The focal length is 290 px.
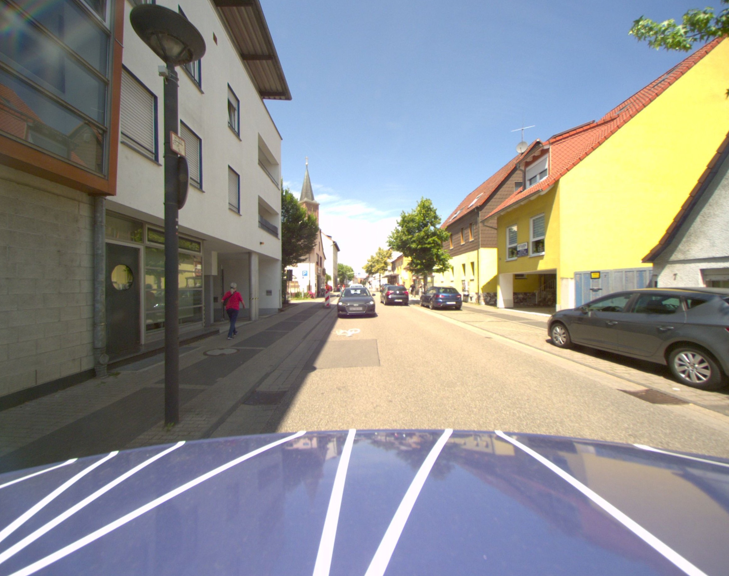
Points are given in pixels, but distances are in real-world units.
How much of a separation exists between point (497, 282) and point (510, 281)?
2755 mm

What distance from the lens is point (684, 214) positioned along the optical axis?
26.3 ft

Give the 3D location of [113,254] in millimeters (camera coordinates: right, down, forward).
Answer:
(-5107, -682, 5586)

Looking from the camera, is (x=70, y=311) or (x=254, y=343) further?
(x=254, y=343)

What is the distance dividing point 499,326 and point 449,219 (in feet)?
72.4

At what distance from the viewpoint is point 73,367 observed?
413 cm

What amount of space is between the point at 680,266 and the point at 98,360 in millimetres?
13832

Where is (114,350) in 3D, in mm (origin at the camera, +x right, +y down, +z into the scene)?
(-5100, 1260, 5590)

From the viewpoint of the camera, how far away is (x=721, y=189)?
7415mm

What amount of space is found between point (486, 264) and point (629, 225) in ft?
27.8

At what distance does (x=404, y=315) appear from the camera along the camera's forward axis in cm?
1490

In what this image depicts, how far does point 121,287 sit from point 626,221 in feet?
58.6

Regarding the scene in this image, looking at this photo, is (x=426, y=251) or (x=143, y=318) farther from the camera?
(x=426, y=251)

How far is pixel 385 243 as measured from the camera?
21.9m

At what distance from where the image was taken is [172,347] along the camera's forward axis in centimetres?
678

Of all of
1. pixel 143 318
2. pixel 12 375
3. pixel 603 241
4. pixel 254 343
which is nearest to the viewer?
pixel 12 375

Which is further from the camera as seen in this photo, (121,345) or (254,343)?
(254,343)

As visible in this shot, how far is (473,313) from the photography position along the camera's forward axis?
15975 millimetres

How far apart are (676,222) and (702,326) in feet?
19.4

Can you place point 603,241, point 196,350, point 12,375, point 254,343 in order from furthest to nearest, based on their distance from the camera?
point 603,241
point 254,343
point 196,350
point 12,375

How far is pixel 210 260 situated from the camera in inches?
460

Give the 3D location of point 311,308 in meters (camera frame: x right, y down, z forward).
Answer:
(-3.75, 1.39, 19.58)

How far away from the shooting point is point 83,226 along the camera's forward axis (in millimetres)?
4298
